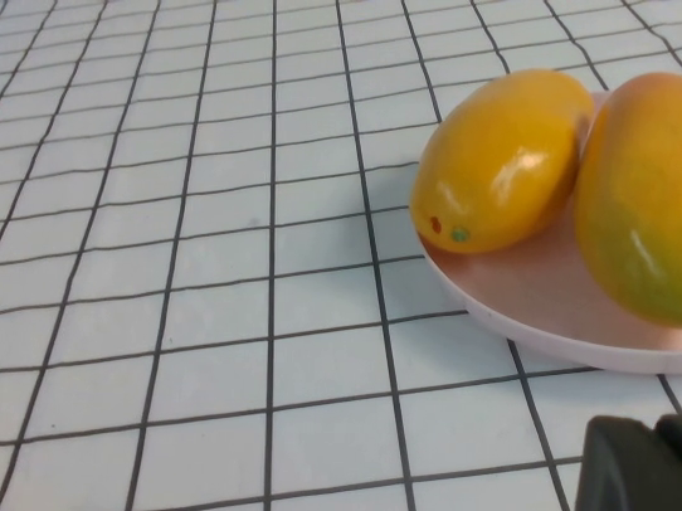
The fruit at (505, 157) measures 6.0 cm across.
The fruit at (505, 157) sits 29.9 cm from the camera.
